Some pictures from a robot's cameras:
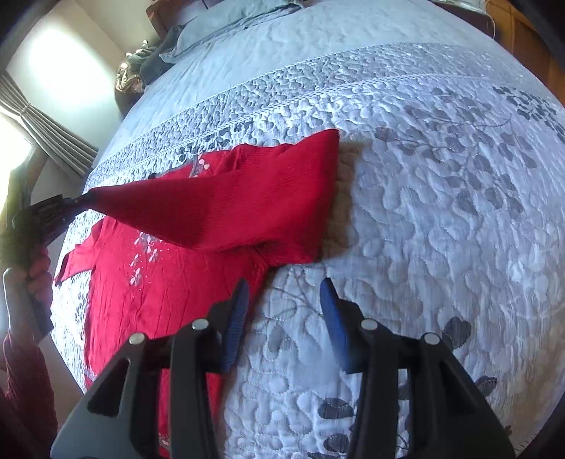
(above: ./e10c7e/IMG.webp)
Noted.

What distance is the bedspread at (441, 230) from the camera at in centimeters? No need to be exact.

14 cm

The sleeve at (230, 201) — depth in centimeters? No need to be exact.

23 cm

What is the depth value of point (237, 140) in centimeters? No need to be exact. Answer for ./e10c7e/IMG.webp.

32 cm

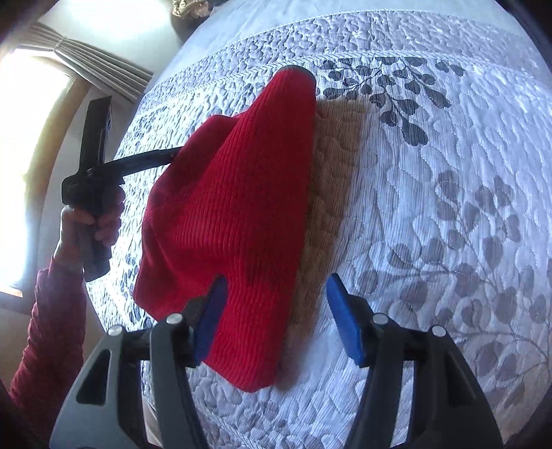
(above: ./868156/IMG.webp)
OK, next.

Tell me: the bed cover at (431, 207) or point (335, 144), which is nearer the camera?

the bed cover at (431, 207)

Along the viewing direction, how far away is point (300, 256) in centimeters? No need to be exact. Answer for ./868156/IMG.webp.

18 cm

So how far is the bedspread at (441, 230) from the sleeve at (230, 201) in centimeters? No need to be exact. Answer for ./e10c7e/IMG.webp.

21 cm

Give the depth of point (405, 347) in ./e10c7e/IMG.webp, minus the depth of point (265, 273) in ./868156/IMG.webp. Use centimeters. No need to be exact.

-9 cm

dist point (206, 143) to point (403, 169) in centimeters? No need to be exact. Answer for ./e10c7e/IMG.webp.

34 cm

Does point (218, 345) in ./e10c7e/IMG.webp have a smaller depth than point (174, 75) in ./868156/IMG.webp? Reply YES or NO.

YES

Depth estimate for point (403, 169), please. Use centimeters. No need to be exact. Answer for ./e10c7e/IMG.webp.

18 cm

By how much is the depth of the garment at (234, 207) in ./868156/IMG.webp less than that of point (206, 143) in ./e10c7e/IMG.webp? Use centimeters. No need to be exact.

21 cm

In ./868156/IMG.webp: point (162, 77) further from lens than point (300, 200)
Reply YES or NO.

YES

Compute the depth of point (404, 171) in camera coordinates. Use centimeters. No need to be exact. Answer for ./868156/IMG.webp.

15 cm

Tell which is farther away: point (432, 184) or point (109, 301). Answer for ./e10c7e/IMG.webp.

point (109, 301)

